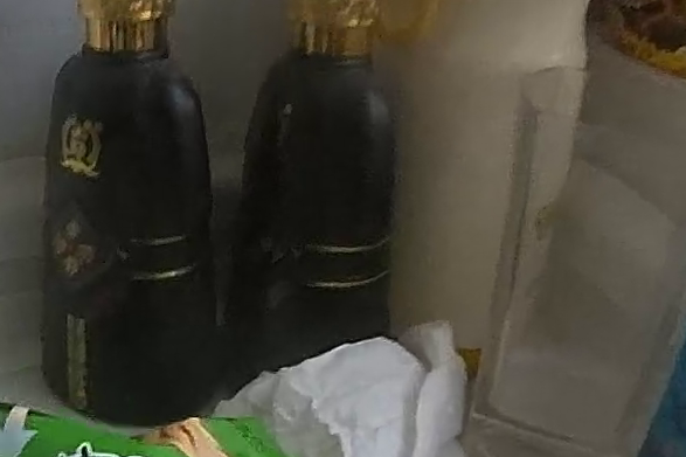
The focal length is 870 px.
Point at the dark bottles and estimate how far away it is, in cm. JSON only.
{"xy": [127, 170], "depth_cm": 22.9}
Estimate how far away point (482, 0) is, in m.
0.220
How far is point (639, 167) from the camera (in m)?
0.239
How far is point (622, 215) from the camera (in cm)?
24.5
